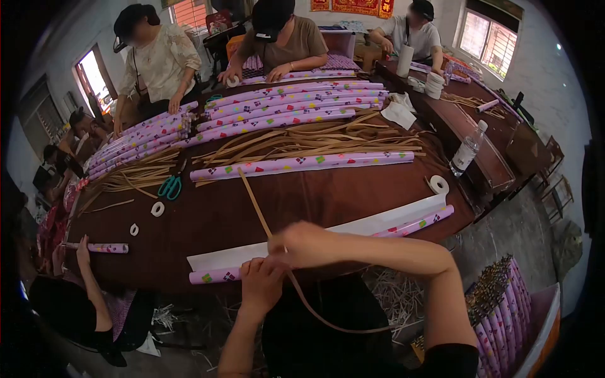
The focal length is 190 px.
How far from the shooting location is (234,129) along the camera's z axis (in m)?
0.63

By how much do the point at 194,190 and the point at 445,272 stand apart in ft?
2.11

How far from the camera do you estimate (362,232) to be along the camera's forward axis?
16.13 inches

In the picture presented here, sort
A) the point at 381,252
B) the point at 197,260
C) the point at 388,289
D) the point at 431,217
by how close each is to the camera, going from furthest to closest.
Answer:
the point at 388,289, the point at 431,217, the point at 197,260, the point at 381,252

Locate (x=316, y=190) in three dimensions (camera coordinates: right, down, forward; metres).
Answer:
(0.036, 0.002, 0.502)

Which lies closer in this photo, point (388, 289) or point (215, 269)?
point (215, 269)

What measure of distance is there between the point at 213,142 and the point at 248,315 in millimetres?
558

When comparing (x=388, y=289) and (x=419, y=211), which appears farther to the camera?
(x=388, y=289)

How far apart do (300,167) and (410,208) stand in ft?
1.05

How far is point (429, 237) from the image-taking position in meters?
0.41

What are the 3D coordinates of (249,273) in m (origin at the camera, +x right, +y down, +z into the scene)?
(-0.106, 0.169, 0.352)

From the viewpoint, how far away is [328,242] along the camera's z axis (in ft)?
0.91

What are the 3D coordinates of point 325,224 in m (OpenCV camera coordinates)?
(0.055, 0.080, 0.447)

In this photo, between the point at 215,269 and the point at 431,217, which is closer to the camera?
the point at 215,269

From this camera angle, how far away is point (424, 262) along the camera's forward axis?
249 millimetres

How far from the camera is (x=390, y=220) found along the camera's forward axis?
17.04 inches

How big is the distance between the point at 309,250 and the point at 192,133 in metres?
0.73

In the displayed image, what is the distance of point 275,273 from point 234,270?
9.4 centimetres

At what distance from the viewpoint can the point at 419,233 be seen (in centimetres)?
41.2

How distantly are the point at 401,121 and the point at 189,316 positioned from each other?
1429 millimetres

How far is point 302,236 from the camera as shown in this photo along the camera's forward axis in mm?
283

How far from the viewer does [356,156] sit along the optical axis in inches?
21.36

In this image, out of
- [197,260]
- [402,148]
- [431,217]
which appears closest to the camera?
[197,260]
